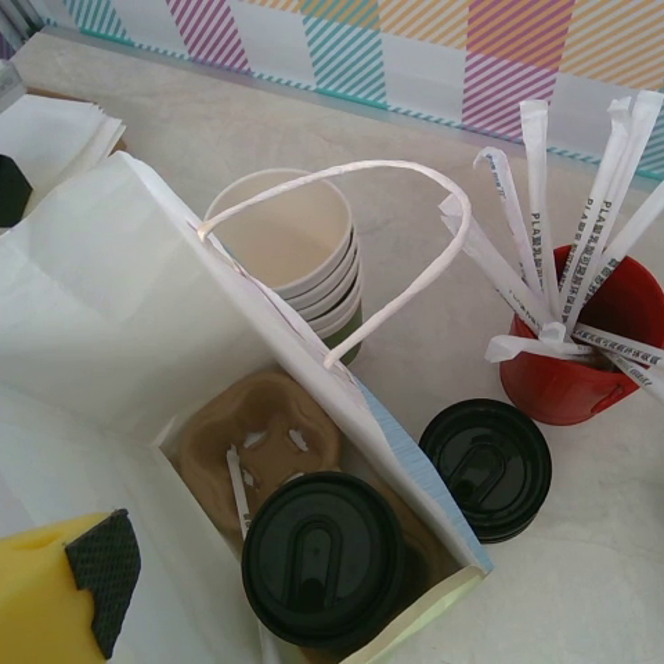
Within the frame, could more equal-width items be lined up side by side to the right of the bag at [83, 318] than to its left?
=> Yes
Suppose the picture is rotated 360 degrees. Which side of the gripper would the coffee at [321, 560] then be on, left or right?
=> Left
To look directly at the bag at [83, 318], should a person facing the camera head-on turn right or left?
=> Right
